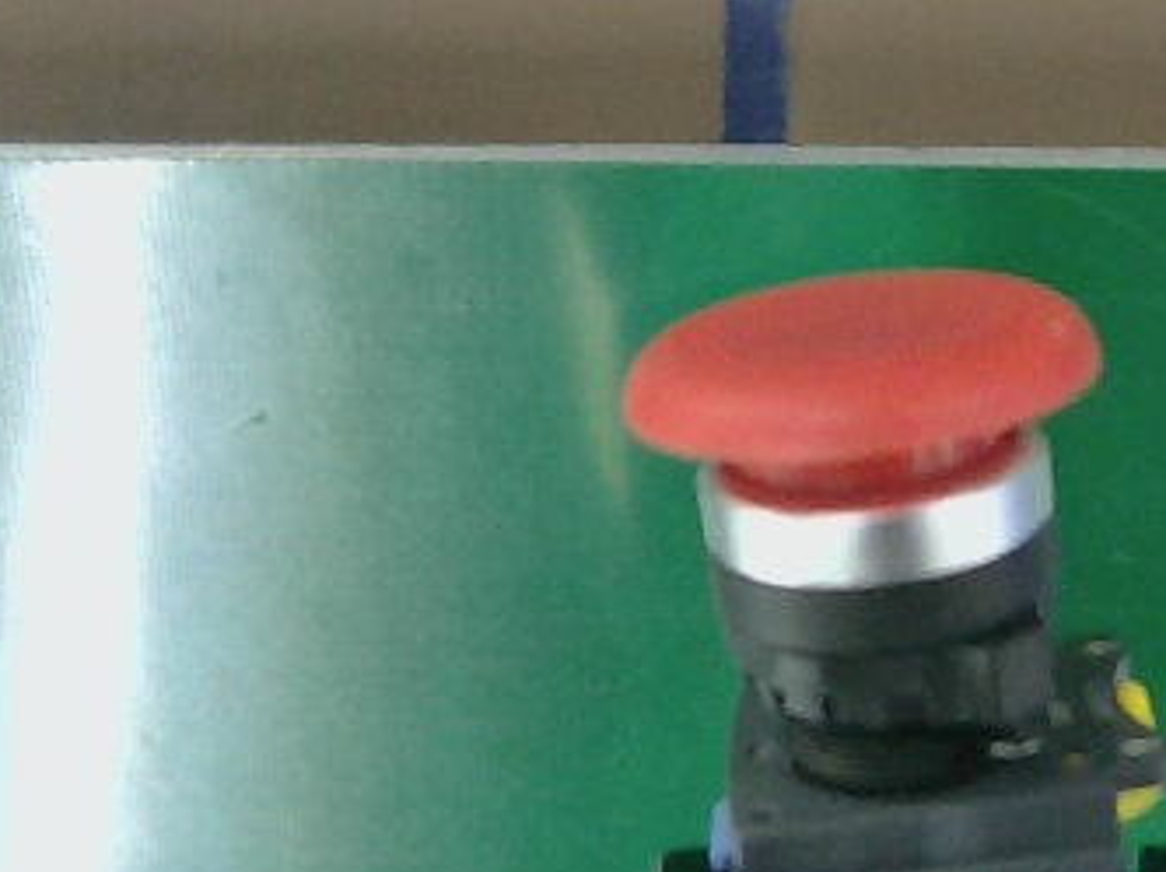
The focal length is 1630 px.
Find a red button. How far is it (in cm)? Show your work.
Position in the image: (866, 376)
Edges: (629, 393), (1100, 355)
Apparent size = √((1100 - 629)² + (393 - 355)²) = 473 px
Actual size ≈ 4.2 cm
Depth = focal length × actual size / apparent size = 1630 × 4.2 / 473 = 14.5 cm
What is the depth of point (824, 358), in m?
0.140
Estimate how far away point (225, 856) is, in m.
0.200
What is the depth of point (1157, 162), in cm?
18.5
